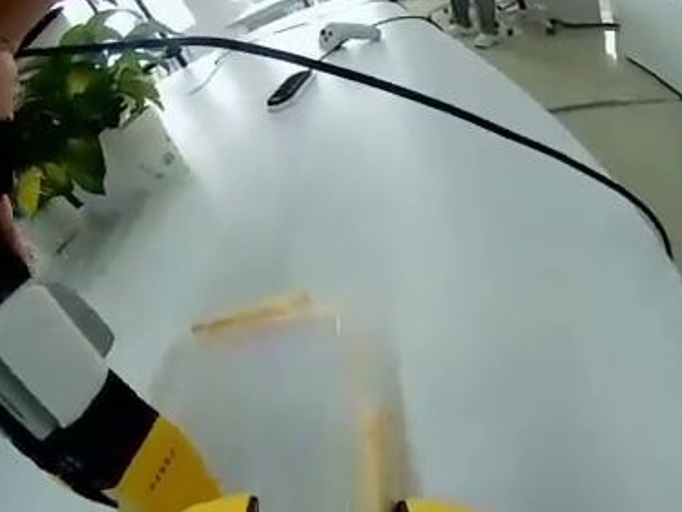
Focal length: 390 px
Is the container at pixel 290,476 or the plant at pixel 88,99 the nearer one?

container

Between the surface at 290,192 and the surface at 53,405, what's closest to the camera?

surface at 53,405

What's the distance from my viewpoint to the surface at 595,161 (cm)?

26.2

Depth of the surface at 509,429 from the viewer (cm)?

16.1

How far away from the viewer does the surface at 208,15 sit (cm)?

347.5

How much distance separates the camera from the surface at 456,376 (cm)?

19.1

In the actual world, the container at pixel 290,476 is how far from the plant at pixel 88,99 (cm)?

51.4

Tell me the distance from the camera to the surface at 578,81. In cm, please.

175.3

